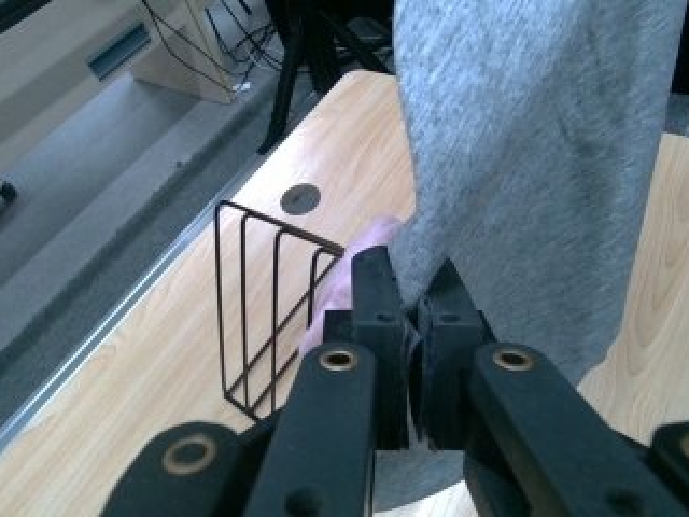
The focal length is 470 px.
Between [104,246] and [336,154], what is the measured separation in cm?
110.1

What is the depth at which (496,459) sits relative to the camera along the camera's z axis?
0.221ft

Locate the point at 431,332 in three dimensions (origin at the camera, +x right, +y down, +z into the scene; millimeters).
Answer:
(15, 13, 80)

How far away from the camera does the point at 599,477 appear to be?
0.157 feet

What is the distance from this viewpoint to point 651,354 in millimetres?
382

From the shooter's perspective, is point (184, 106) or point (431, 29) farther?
point (184, 106)

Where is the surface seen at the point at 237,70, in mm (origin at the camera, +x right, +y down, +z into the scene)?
(-415, -734, 1820)

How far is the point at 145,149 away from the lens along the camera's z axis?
165.7 cm

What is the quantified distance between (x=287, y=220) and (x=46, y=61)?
1.054m

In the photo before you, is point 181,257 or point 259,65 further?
point 259,65

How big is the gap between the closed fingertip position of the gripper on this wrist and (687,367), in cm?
37.8

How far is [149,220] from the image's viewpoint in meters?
1.449

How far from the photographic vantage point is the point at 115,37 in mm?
1313

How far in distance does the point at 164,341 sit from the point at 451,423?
454 mm

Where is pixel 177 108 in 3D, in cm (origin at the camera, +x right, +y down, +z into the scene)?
(-63.1, -56.5, 176.7)

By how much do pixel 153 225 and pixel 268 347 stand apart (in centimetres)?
111.8

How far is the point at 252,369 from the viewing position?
17.52 inches

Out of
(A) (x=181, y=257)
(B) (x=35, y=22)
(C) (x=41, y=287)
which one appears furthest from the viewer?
(C) (x=41, y=287)

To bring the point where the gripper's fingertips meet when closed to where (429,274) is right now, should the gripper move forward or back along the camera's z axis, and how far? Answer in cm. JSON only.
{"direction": "back", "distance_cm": 2.2}

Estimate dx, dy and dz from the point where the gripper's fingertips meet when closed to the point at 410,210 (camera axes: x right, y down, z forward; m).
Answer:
(0.062, -0.061, 0.405)

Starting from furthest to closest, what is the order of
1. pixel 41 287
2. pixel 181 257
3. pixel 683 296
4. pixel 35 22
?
1. pixel 41 287
2. pixel 35 22
3. pixel 181 257
4. pixel 683 296

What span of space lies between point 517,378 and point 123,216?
5.227 feet

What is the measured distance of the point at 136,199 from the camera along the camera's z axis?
1.515 metres

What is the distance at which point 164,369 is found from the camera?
46.4 centimetres

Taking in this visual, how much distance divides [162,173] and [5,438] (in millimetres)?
869

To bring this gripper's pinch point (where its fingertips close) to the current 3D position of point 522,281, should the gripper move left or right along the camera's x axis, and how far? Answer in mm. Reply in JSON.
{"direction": "right", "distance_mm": 50}

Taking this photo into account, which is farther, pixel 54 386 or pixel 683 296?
pixel 54 386
